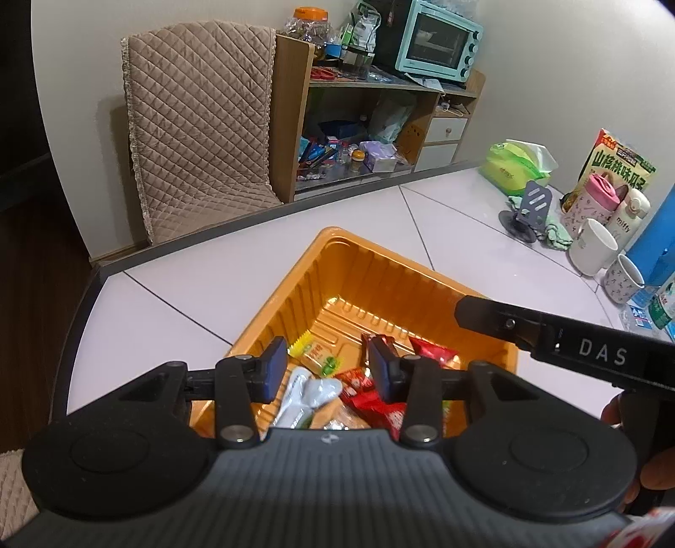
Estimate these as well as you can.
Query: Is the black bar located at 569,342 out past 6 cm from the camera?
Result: Yes.
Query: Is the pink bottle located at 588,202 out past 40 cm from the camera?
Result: Yes.
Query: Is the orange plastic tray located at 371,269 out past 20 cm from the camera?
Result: Yes.
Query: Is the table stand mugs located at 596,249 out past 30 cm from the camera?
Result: Yes.
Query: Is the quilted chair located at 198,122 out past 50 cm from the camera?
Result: Yes.
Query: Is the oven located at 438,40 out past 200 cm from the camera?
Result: No.
